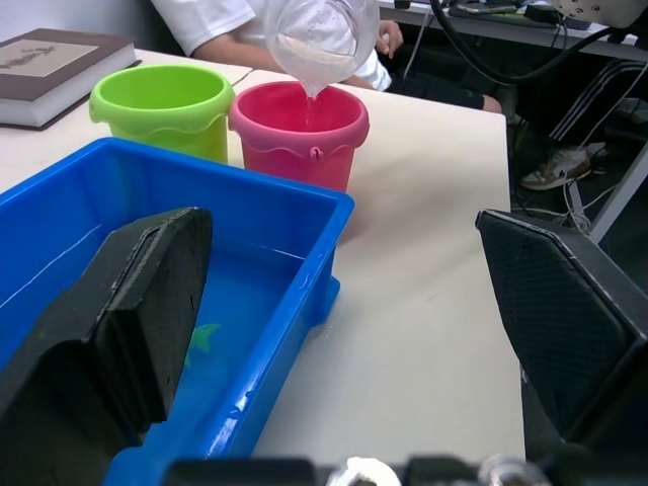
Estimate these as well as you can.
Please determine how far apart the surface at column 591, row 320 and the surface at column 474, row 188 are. 38.9 centimeters
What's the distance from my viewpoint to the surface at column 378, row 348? 26.8 centimeters
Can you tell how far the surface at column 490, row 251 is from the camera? 9.4 centimeters
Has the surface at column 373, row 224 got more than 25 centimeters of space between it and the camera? yes
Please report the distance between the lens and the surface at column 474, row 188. 42.5 centimeters
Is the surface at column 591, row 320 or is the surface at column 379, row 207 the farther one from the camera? the surface at column 379, row 207
